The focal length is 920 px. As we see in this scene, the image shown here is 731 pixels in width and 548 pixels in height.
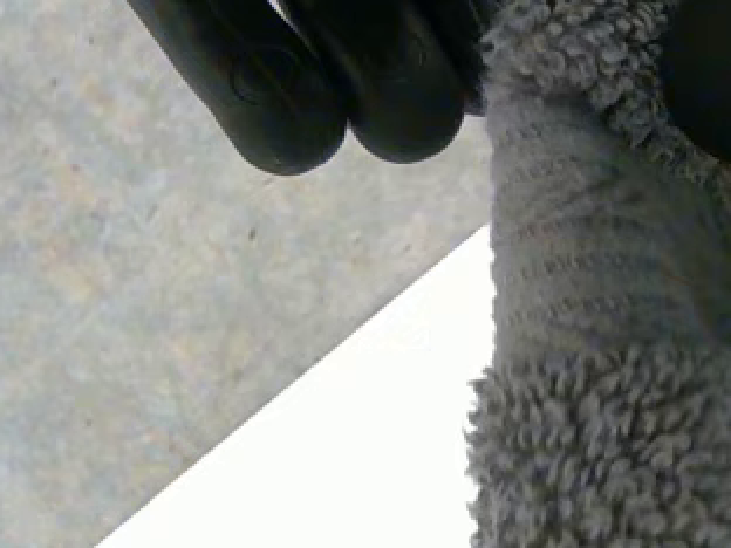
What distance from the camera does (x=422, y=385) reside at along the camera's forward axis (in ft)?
1.846

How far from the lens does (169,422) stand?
2.153 ft

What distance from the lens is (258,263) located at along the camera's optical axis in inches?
25.33

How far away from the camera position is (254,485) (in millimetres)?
592

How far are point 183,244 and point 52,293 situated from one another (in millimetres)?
83

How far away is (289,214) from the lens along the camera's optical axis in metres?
0.640

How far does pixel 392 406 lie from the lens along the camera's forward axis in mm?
565

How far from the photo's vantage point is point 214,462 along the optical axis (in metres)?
0.647

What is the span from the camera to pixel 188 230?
62.6 centimetres

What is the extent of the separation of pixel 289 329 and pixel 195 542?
150 mm

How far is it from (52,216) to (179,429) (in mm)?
166

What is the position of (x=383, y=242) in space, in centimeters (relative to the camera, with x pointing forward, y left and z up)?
(66.2, -1.4, 2.3)

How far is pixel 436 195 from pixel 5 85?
11.18 inches

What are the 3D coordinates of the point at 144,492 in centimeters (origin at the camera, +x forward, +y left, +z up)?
(66.2, 14.4, -14.4)

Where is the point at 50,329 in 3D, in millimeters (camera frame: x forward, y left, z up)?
(622, 195, -32)

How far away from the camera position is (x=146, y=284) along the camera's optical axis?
24.75 inches
